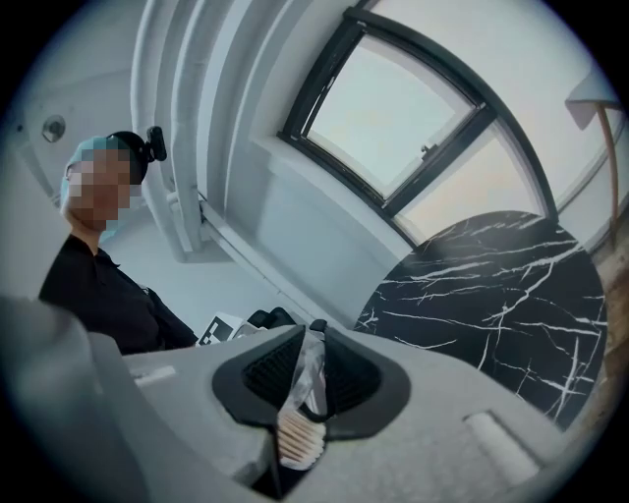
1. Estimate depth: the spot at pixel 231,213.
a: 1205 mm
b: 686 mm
a: 1205 mm
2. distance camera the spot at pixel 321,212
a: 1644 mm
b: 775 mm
b: 775 mm
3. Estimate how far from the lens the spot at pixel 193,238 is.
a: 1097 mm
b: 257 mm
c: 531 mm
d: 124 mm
a: 1097 mm
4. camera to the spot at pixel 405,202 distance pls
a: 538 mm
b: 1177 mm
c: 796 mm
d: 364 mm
c: 796 mm
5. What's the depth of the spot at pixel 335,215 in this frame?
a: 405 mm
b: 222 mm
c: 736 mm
c: 736 mm
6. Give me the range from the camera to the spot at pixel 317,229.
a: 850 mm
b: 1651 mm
a: 850 mm
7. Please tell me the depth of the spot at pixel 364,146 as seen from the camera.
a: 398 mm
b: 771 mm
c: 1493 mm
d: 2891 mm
b: 771 mm
